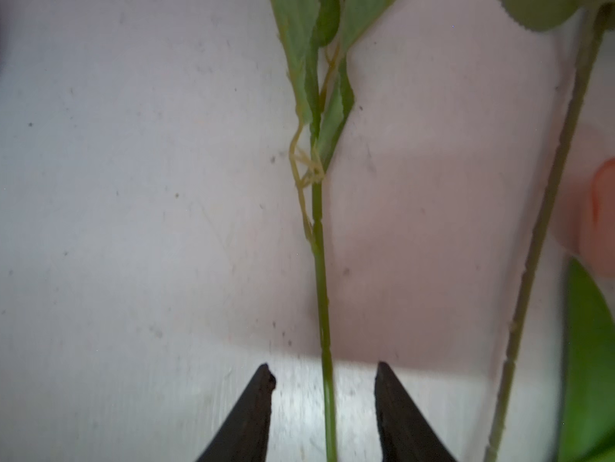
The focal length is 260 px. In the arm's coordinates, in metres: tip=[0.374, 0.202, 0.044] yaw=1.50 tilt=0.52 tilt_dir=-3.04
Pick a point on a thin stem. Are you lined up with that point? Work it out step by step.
Thin stem: pixel (595, 21)
Where the gripper would land: (329, 344)
Offset right in the image ≈ 0.119 m
Offset up in the image ≈ 0.138 m
Image right, in the arm's axes = (cos(yaw), sin(yaw)) = (cos(1.50), sin(1.50)) = (0.071, 0.997)
Image up, in the arm's axes = (-sin(yaw), cos(yaw)) = (-0.997, 0.071)
Move = offset right · image right + offset up · image up = 0.119 · (0.071, 0.997) + 0.138 · (-0.997, 0.071) = (-0.129, 0.128) m
Goal = tip + move = (0.374, 0.202) + (-0.129, 0.128) = (0.245, 0.330) m
Length of the move = √((-0.129)² + 0.128²) = 0.182 m
Lined up (within 0.02 m)? 0.182 ≥ 0.02, so no
